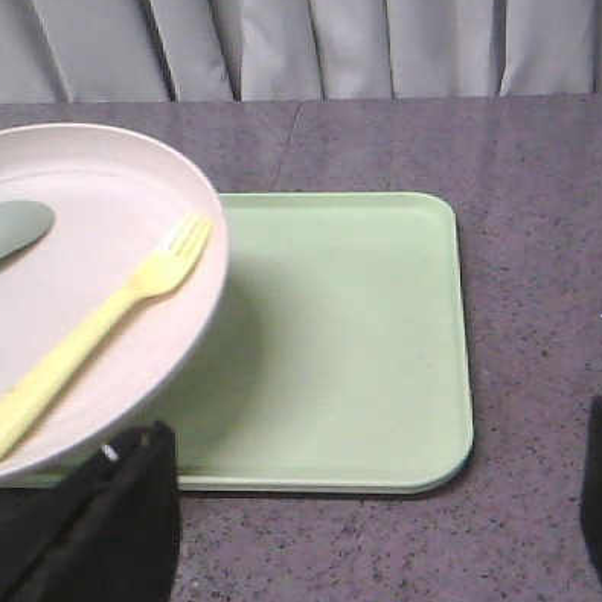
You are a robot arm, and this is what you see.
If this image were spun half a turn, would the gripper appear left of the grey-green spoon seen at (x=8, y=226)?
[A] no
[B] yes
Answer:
[B] yes
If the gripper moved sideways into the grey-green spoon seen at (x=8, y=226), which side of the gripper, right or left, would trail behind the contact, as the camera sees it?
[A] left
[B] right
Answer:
[B] right
